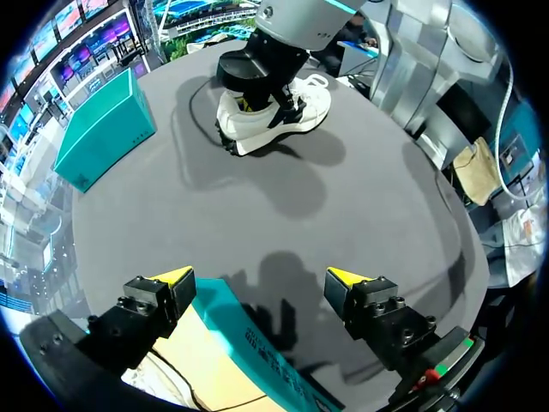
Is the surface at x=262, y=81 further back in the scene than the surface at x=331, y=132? no
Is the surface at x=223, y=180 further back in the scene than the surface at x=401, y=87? no
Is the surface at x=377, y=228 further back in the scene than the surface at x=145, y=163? no
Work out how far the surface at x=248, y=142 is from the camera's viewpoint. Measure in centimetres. 33.4 cm
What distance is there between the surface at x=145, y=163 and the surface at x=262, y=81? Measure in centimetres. 33.2 cm
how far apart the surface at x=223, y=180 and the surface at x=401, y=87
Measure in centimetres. 79.4 cm
